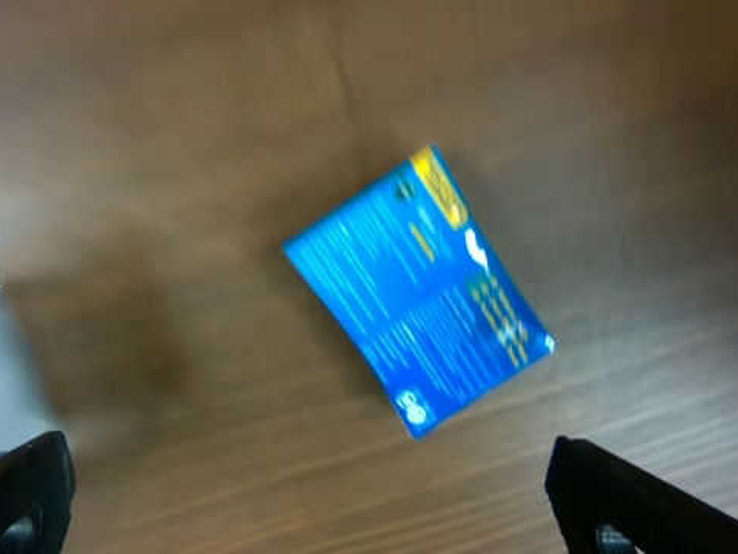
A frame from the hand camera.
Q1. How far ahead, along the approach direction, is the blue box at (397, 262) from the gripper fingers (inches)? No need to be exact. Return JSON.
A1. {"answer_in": 5}

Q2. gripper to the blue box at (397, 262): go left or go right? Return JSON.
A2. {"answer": "right"}

